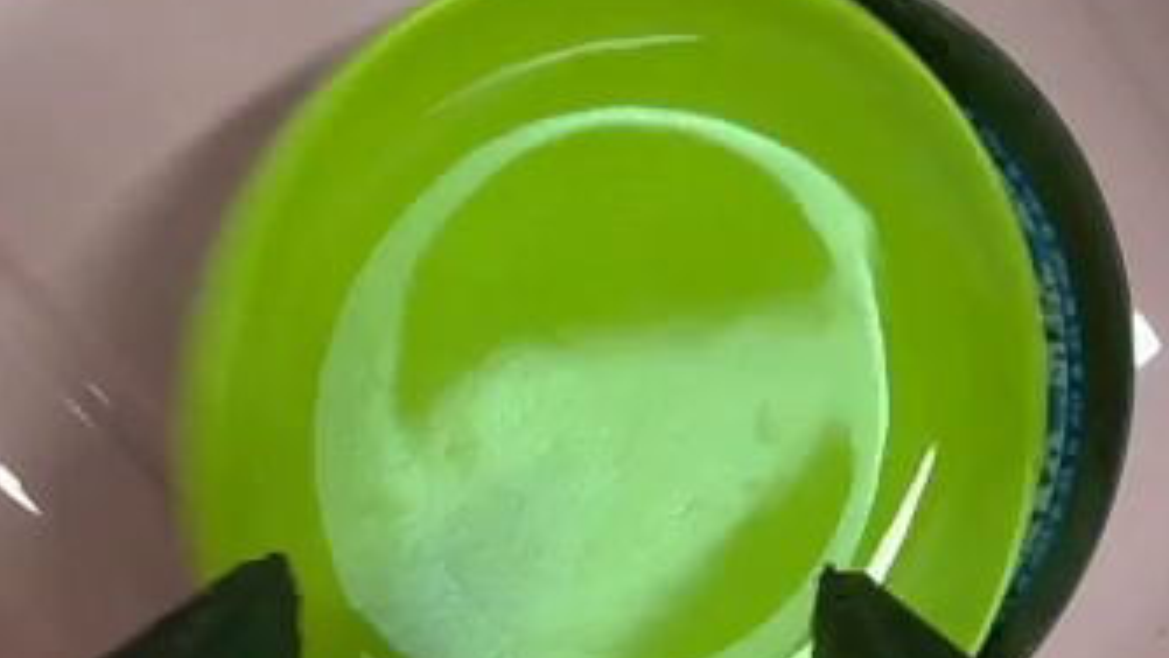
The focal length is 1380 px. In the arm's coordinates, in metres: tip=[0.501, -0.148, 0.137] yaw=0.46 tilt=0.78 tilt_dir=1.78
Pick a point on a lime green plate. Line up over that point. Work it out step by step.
Lime green plate: pixel (617, 313)
Going straight down, the gripper lands at: (464, 480)
Gap right in the image ≈ 0.026 m
Gap up in the image ≈ 0.027 m
Image right, in the arm's axes = (cos(yaw), sin(yaw)) = (cos(0.46), sin(0.46)) = (0.896, 0.444)
Image up, in the arm's axes = (-sin(yaw), cos(yaw)) = (-0.444, 0.896)
Move = gap right * image right + gap up * image up = 0.026 * (0.896, 0.444) + 0.027 * (-0.444, 0.896) = (0.011, 0.036) m
Goal = tip + move = (0.501, -0.148) + (0.011, 0.036) = (0.512, -0.112) m
Length of the move = sqrt(0.011^2 + 0.036^2) = 0.038 m
Lined up already (within 0.02 m)? 0.038 >= 0.02, so no
